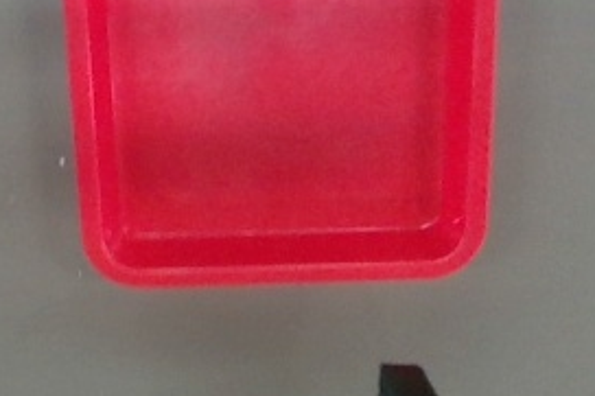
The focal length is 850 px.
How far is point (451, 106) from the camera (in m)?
0.550
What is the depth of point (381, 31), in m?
0.546
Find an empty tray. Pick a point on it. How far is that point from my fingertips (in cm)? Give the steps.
Where the fingertips would meet: at (137, 381), depth ≈ 16.4 cm
Empty tray: at (276, 49), depth ≈ 55.0 cm
Forward = object depth − fingertip depth = 55.0 − 16.4 = 38.6 cm
Right of the fingertips ≈ 6.5 cm
Down from the fingertips ≈ -7.5 cm
Total distance = √(forward² + right² + down²) = √(38.6² + 6.5² + (-7.5)²) = 39.9 cm
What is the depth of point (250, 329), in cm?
60.1
